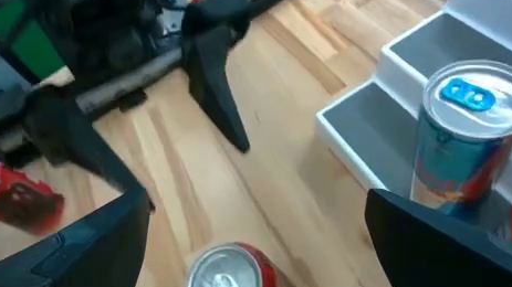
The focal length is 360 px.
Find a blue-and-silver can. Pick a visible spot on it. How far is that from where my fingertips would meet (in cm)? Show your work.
Where the fingertips would meet: pixel (268, 208), depth ≈ 10.9 cm
Blue-and-silver can: pixel (479, 112), depth ≈ 18.3 cm
Ahead = object depth − fingertip depth = 18.3 − 10.9 = 7.4 cm
Right of the fingertips ≈ 11.5 cm
Down from the fingertips ≈ -3.6 cm
Distance = √(ahead² + right² + down²) = √(7.4² + 11.5² + (-3.6)²) = 14.1 cm
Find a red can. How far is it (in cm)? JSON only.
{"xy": [14, 199], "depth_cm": 41.7}
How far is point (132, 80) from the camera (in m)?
0.229
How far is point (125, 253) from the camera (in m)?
0.087
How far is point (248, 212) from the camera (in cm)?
39.2
